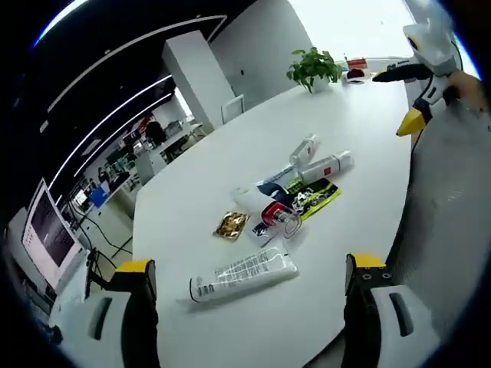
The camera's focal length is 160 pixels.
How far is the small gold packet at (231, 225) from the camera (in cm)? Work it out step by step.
Physical size ≈ 6.3 cm
Edges: (223, 238), (240, 212)
Apparent size = √((240 − 223)² + (238 − 212)²) = 31 px
Depth = focal length × physical size / apparent size = 160 × 6.3 / 31 = 32.5 cm
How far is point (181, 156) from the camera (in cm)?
104.8
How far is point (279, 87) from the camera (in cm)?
267.6
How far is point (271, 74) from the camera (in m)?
2.550
